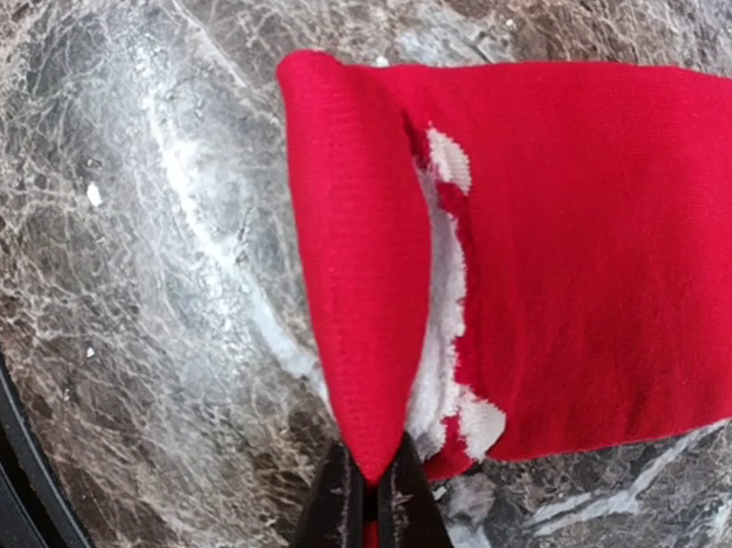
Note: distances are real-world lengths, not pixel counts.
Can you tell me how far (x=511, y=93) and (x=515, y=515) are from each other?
91 mm

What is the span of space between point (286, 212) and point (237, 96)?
25mm

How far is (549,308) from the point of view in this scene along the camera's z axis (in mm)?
83

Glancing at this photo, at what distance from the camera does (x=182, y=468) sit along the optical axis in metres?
0.093

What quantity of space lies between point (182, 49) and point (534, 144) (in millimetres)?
71

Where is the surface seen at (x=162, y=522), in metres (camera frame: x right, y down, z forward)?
(-0.049, 0.059, 0.094)

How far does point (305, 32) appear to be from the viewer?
0.272 feet

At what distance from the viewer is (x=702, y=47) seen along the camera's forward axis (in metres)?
0.083

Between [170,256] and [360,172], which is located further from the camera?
[170,256]

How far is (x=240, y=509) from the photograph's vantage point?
0.094 metres

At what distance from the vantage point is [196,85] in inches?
3.30

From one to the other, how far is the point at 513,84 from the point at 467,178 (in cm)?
2.1

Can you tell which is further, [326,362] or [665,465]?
[665,465]

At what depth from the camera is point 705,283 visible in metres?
0.083

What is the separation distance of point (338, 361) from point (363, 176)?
0.088 ft

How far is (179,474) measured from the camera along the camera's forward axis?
93 mm

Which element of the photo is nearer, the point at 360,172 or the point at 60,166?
the point at 360,172

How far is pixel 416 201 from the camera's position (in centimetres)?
7.1

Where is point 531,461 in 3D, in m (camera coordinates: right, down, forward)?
(0.037, 0.041, 0.093)

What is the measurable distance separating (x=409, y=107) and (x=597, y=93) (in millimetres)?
38

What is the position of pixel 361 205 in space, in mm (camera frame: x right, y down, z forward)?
(-1, -10, 65)
